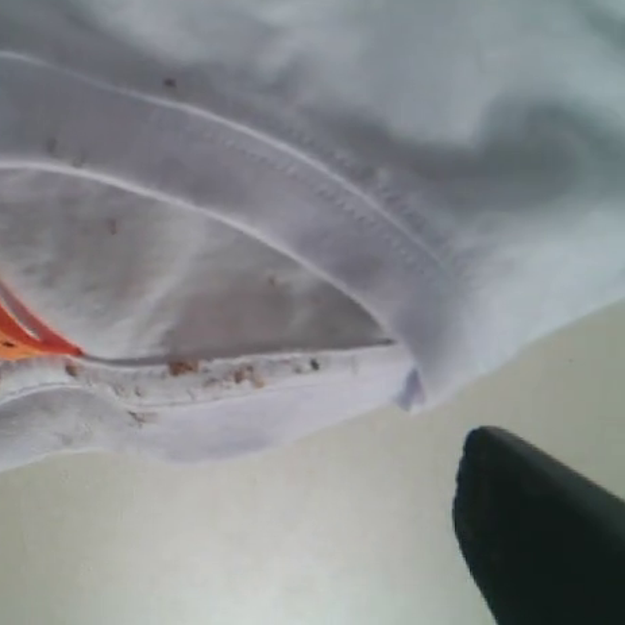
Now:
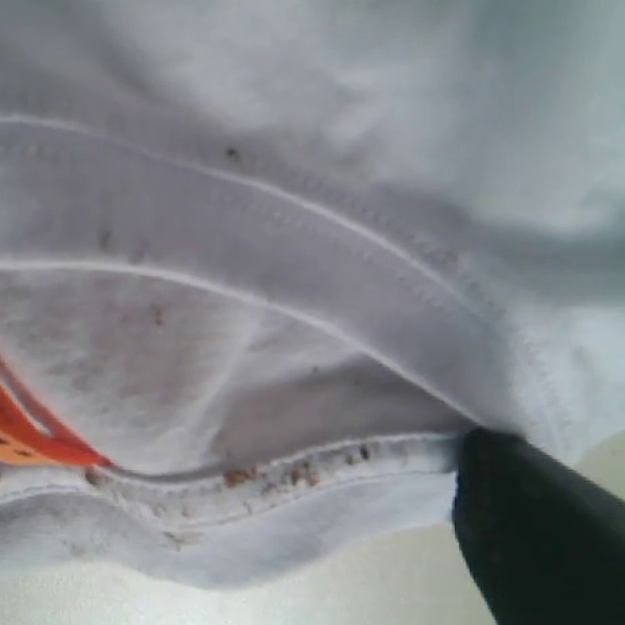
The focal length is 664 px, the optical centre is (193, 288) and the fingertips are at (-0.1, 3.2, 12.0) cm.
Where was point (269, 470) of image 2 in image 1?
[212, 367]
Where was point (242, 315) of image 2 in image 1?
[186, 226]
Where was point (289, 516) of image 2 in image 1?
[238, 409]
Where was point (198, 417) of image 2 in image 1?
[147, 312]
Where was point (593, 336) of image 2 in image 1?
[504, 243]
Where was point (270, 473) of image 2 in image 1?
[213, 369]
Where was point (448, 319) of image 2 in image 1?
[370, 229]
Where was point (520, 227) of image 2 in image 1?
[429, 140]
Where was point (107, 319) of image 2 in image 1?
[70, 228]
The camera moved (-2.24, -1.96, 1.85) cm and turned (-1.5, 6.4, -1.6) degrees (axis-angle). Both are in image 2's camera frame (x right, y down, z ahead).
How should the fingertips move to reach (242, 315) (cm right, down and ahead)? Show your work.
In image 1: (186, 226)
Lens distortion: small
With the camera's turn undone = (186, 226) rotated by (1.5, -6.4, 1.6) degrees = (113, 207)
Shift in x = 113 - 242 = -129 px
Pixels from centre = 113 - 193 = -80 px
Depth = (focal length × move right - pixels from centre × move ahead) / shift = (664 × (-2.24) - (-80) × 1.85) / (-129) = (-1487.36 - (-148)) / (-129) = -1339.36 / (-129) = 10.4 cm
Right of the camera = (x - centre x) × depth / focal length = (242 - 193) × 10.4 / 664 = 0.8 cm
Down from the camera = (y - centre y) × depth / focal length = (315 - 288) × 10.4 / 664 = 0.4 cm
Offset = (right, down, depth) - fingertips = (0.8, 0.4, 10.4) - (-0.1, 3.2, 12.0) = (0.9, -2.8, -1.6) cm
Would the fingertips close on that exact spot? no
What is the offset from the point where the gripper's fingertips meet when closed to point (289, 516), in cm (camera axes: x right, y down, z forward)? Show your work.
In image 1: (238, 409)
Lens distortion: small
With the camera's turn undone = (238, 409) rotated by (1.5, -6.4, 1.6) degrees = (161, 391)
Shift in x = 161 - 289 = -128 px
Pixels from centre = 161 - 193 = -32 px
Depth = (focal length × move right - pixels from centre × move ahead) / shift = (664 × (-2.24) - (-32) × 1.85) / (-128) = (-1487.36 - (-59.2)) / (-128) = -1428.16 / (-128) = 11.2 cm
Right of the camera = (x - centre x) × depth / focal length = (289 - 193) × 11.2 / 664 = 1.6 cm
Down from the camera = (y - centre y) × depth / focal length = (516 - 288) × 11.2 / 664 = 3.8 cm
Offset = (right, down, depth) - fingertips = (1.6, 3.8, 11.2) - (-0.1, 3.2, 12.0) = (1.7, 0.6, -0.8) cm
Would the fingertips close on that exact spot? yes
